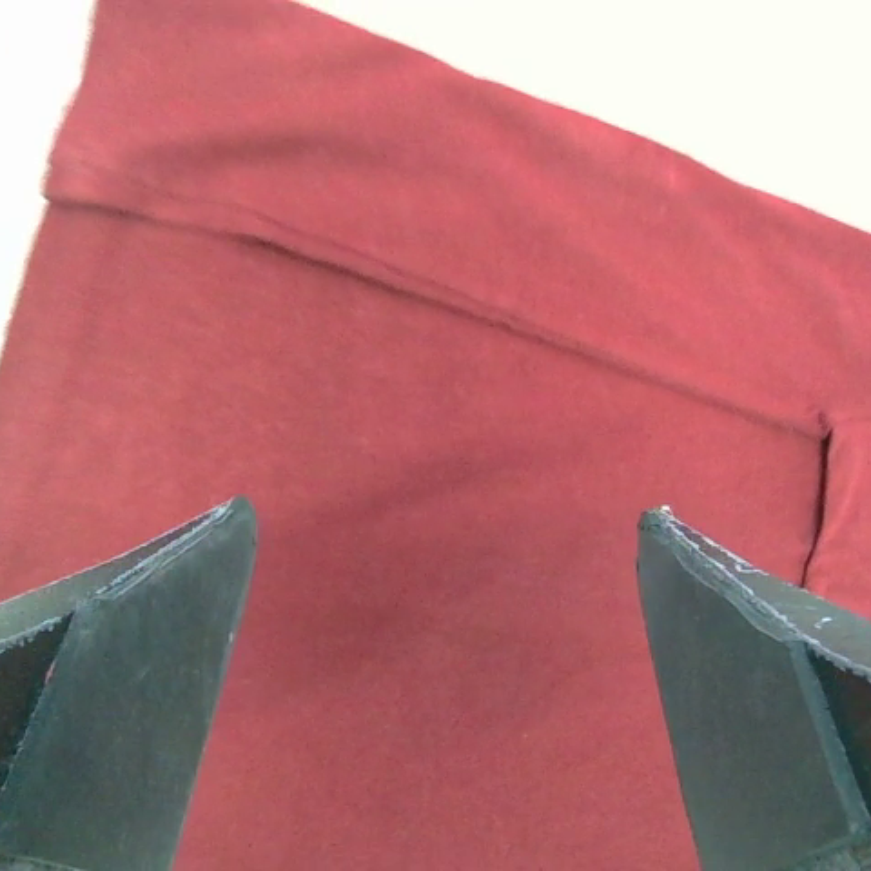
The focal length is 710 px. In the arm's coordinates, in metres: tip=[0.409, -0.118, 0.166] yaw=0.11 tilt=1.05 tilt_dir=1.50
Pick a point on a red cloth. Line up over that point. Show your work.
Red cloth: at (371, 291)
Spot straight below the gripper: (350, 529)
Error right in the image ≈ 0.004 m
Error up in the image ≈ 0.099 m
Image right, in the arm's axes = (cos(yaw), sin(yaw)) = (cos(0.11), sin(0.11)) = (0.994, 0.110)
Image up, in the arm's axes = (-sin(yaw), cos(yaw)) = (-0.110, 0.994)
Move = error right · image right + error up · image up = 0.004 · (0.994, 0.110) + 0.099 · (-0.110, 0.994) = (-0.007, 0.099) m
Goal = tip + move = (0.409, -0.118) + (-0.007, 0.099) = (0.402, -0.019) m
Distance to move = √((-0.007)² + 0.099²) = 0.099 m
Lined up to begin with (within 0.02 m)? 0.099 ≥ 0.02, so no
